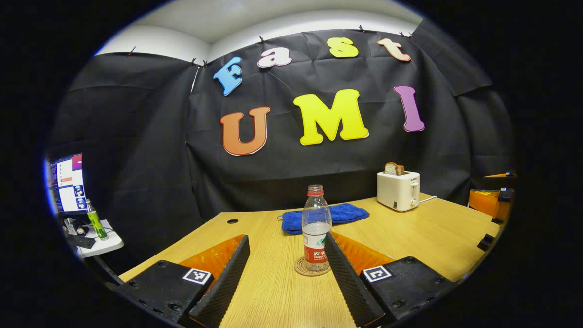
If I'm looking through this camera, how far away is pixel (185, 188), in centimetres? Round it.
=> About 73 centimetres.
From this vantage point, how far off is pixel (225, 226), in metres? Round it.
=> About 0.54 metres.
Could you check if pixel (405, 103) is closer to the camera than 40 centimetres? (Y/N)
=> N.
